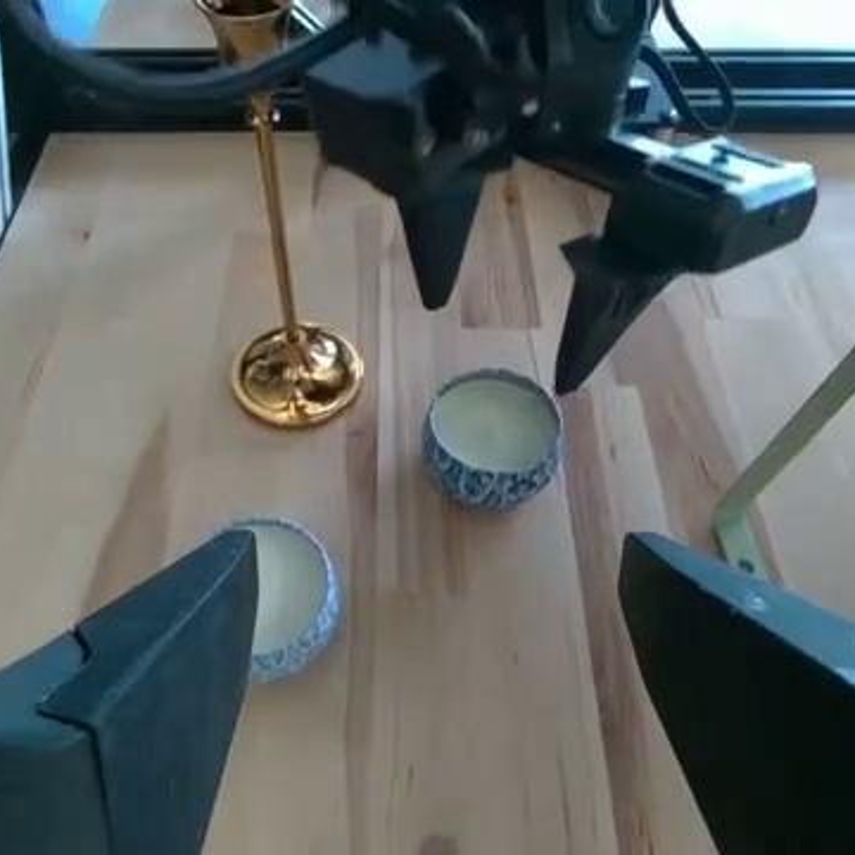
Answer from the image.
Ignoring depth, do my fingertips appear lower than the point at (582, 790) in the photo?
no
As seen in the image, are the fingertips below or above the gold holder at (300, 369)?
below
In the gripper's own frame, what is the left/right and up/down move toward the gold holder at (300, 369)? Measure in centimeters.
left by 5 centimeters, down by 5 centimeters
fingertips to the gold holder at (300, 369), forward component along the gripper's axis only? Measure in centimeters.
27 centimeters
